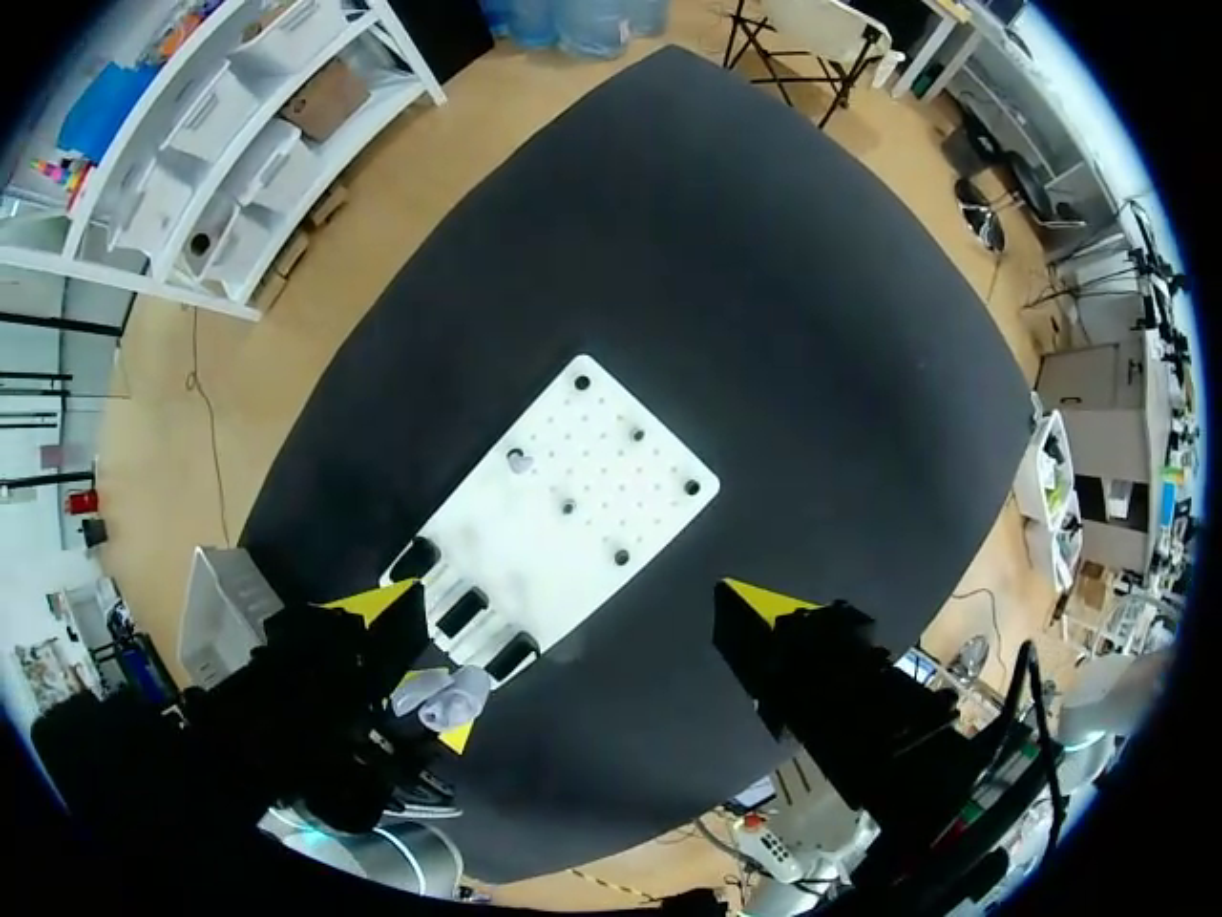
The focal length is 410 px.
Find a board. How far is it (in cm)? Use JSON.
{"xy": [575, 488], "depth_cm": 32.4}
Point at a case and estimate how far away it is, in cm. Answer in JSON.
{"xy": [443, 705], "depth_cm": 18.2}
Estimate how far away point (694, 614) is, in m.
0.324
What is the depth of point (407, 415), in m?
0.345
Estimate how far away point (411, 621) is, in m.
0.092
